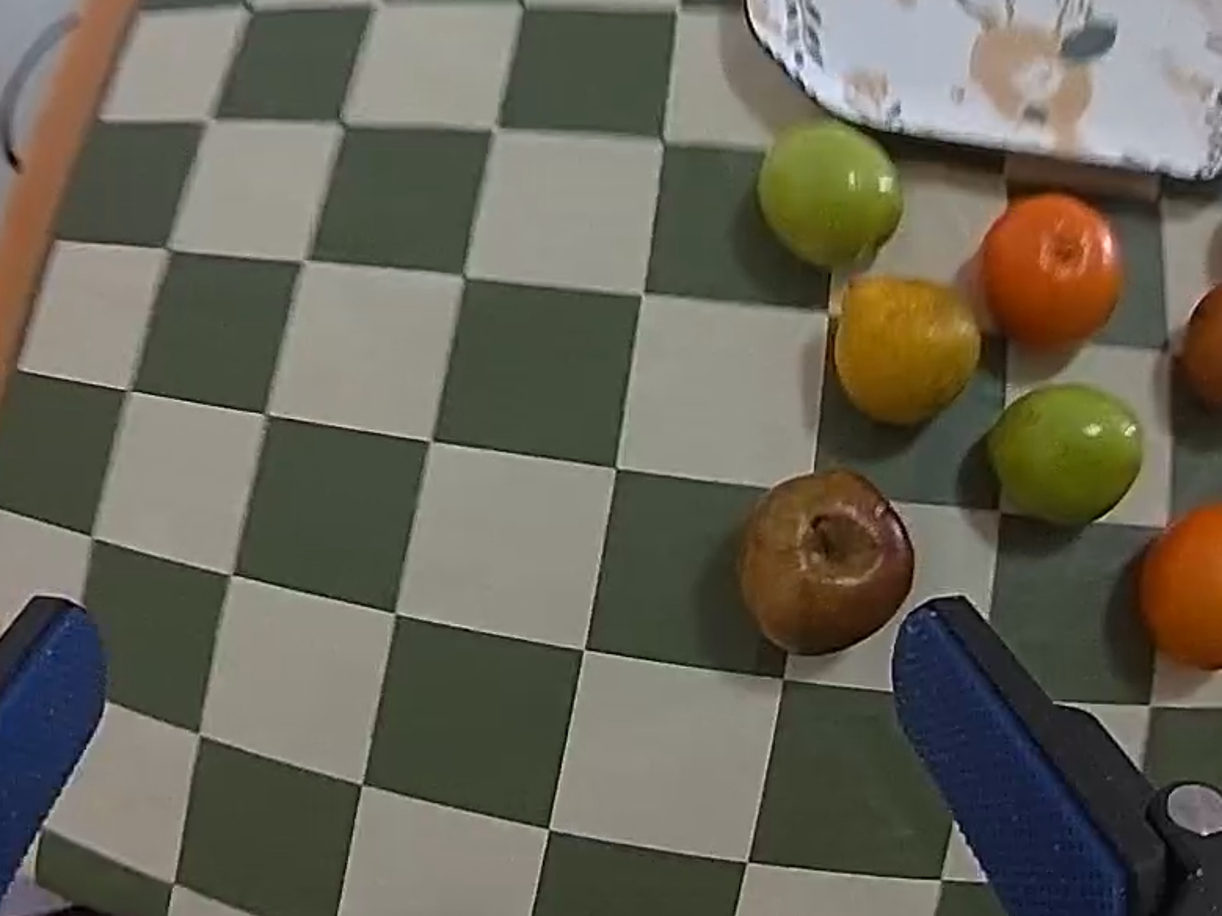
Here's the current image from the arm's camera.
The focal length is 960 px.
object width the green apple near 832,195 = 2.3 inches
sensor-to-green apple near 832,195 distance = 14.2 inches
